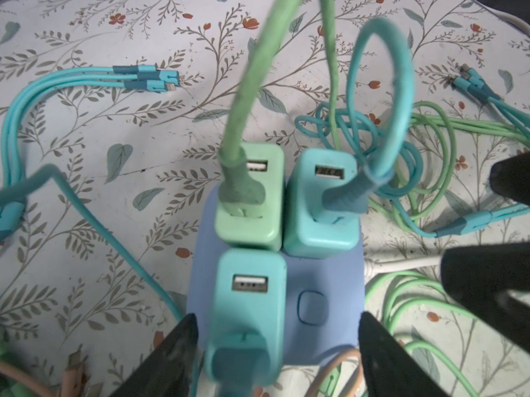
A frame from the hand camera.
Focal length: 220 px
Would driving the gripper straight ahead bring it within 1.3 centimeters of the blue socket cube at x=323, y=271?
(A) Yes
(B) No
(B)

what's the camera-frame offset from the blue socket cube at x=323, y=271 to the green adapter at x=269, y=223 (left/right, up/down, forward/back)?
(A) 2.9 centimeters to the right, then 3.0 centimeters down, then 4.1 centimeters back
(B) 2.9 centimeters to the right, then 3.0 centimeters up, then 4.1 centimeters back
(C) 2.9 centimeters to the left, then 3.0 centimeters down, then 4.1 centimeters back
(D) 2.9 centimeters to the left, then 3.0 centimeters up, then 4.1 centimeters back
(D)

Could you check whether the gripper is right or left of the teal adapter at x=317, y=230 in this image?
(A) left
(B) right
(A)

